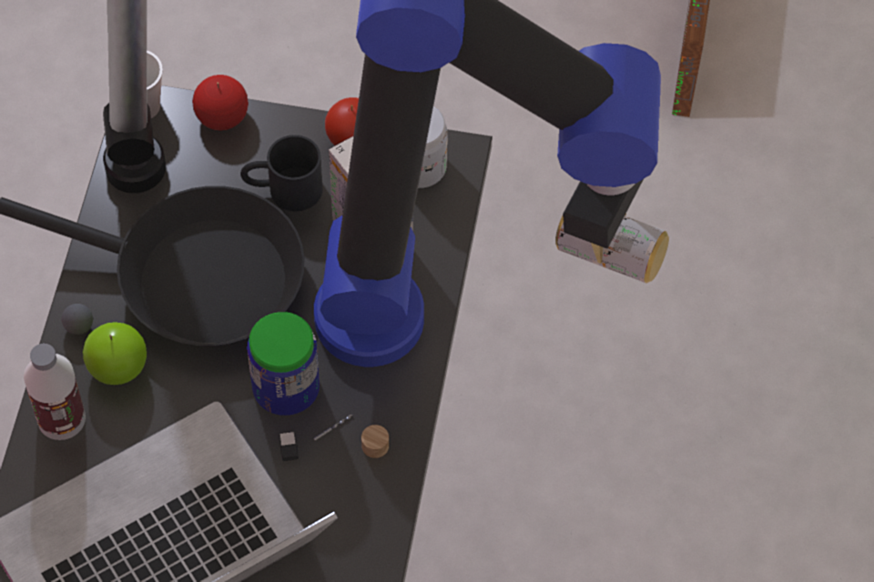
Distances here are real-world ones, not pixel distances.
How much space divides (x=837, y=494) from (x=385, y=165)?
1.534m

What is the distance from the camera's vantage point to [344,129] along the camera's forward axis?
2.912 metres

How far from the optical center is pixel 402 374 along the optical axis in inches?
109.97

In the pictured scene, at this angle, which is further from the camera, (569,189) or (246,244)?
(569,189)

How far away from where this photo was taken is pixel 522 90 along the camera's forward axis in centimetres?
229.7

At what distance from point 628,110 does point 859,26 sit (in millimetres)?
1998

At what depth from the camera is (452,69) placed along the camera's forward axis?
4145mm

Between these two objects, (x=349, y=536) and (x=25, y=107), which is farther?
(x=25, y=107)

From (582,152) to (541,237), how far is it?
5.285 feet

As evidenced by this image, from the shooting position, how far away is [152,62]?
2952mm

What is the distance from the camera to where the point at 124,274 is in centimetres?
282.2

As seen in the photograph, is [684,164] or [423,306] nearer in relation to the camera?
[423,306]

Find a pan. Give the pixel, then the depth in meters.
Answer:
(197,261), 2.870 meters

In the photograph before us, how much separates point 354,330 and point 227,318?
0.188 meters

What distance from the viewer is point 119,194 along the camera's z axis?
2.926 meters

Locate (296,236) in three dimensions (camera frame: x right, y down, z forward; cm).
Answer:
(-18.2, -7.0, 284.4)

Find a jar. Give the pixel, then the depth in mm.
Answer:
[283, 364], 2656 mm

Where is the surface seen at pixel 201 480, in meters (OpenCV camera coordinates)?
(-0.289, 0.233, 2.701)

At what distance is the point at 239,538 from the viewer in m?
2.662
